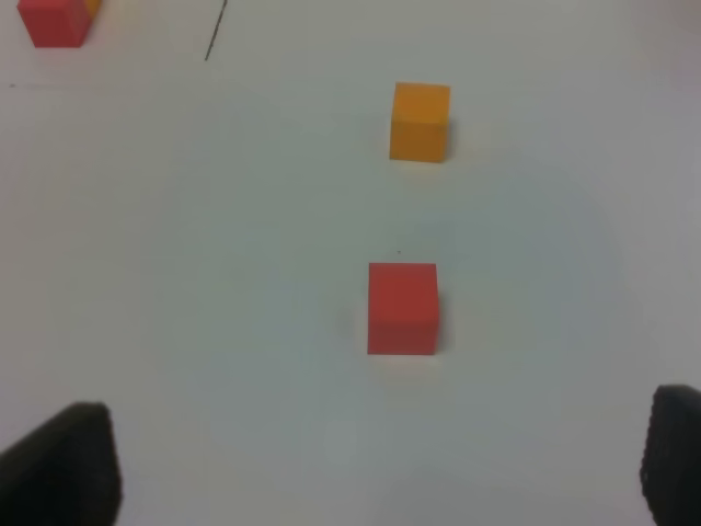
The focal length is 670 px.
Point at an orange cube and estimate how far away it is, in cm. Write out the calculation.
Location: (420, 122)
Endpoints: (417, 161), (422, 84)
Size in the image = sqrt((422 - 417)**2 + (161 - 84)**2) = 77 px
Real size ~ 5.6 cm
Distance = focal length * real size / size in the image = 670 * 5.6 / 77 = 48.7 cm
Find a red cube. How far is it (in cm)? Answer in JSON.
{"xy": [401, 307], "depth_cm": 37.2}
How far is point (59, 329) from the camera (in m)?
0.404
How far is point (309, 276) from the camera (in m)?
0.435
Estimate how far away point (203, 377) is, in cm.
38.8
